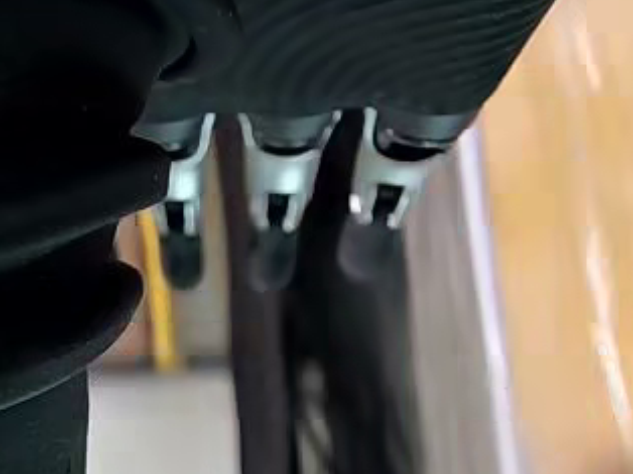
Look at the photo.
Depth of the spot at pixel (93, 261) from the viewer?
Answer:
7.6 cm
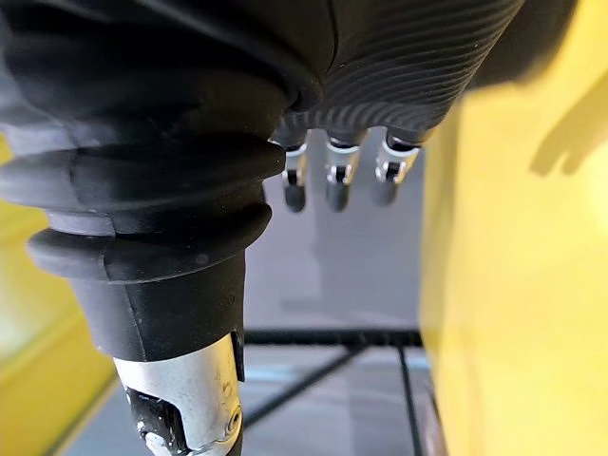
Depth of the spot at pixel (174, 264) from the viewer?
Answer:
6.6 cm
